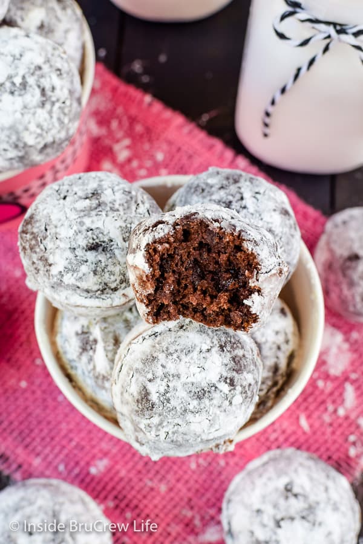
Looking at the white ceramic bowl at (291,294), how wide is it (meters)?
About 0.10 meters across.

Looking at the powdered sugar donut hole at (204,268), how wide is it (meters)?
About 0.05 meters across.

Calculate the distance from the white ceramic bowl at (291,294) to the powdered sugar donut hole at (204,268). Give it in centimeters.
They're about 7 centimeters apart.

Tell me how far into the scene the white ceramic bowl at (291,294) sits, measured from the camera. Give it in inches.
The depth is 12 inches.

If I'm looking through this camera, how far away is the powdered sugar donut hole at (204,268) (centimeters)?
Its depth is about 25 centimeters.

